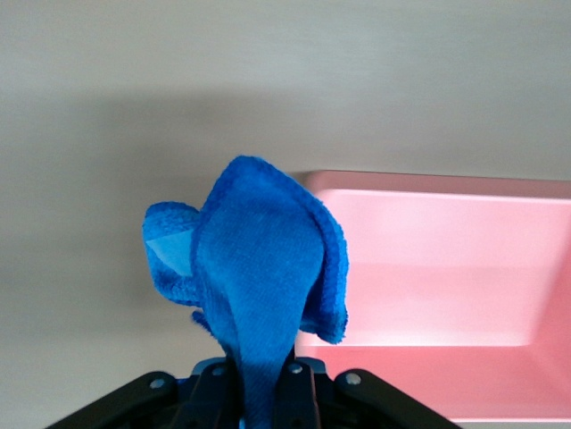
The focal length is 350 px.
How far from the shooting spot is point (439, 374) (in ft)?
1.286

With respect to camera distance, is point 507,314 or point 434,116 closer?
point 434,116

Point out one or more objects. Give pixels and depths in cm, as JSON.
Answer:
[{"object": "rag", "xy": [254, 269], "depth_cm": 15.1}, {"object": "pink bin", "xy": [446, 269], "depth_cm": 38.7}]

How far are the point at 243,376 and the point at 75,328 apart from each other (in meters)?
0.347

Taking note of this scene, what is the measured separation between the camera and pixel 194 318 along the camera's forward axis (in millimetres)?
190

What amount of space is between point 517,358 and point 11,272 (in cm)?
58.6

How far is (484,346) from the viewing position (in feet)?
1.431

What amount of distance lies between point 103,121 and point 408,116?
27.9cm

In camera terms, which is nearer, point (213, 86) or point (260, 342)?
point (260, 342)

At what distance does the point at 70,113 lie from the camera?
30.4cm

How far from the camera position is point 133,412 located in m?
0.097

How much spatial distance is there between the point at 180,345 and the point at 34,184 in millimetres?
228

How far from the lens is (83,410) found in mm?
97

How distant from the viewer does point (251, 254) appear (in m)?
0.153

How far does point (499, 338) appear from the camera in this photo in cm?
43.3

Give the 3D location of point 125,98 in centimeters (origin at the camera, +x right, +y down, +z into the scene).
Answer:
(-14.3, -10.3, 30.2)

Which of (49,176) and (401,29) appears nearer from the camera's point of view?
(401,29)

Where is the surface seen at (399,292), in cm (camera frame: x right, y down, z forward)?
(12.7, 8.7, 39.3)
